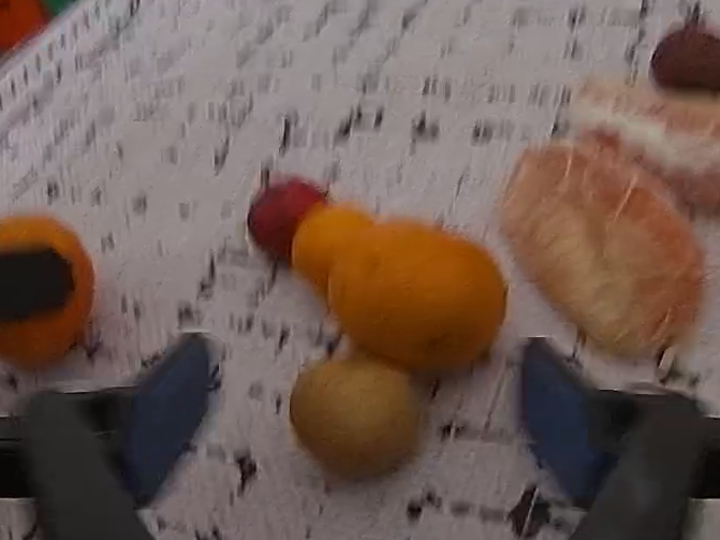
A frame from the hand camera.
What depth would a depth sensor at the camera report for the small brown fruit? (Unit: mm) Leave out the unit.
157
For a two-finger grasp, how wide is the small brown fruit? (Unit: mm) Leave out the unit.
28
